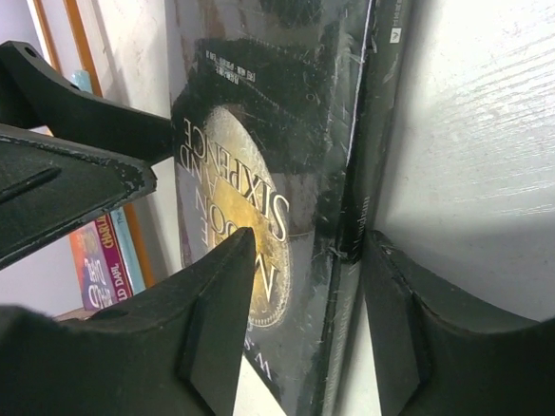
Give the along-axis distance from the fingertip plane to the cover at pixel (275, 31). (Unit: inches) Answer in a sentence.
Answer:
Depth-wise, along the approach, the cover at pixel (275, 31) lies in front of the fingers by 1.9 in.
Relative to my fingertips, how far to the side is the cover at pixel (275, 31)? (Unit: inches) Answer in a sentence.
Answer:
The left-right offset of the cover at pixel (275, 31) with respect to the end effector is 0.4 in left.
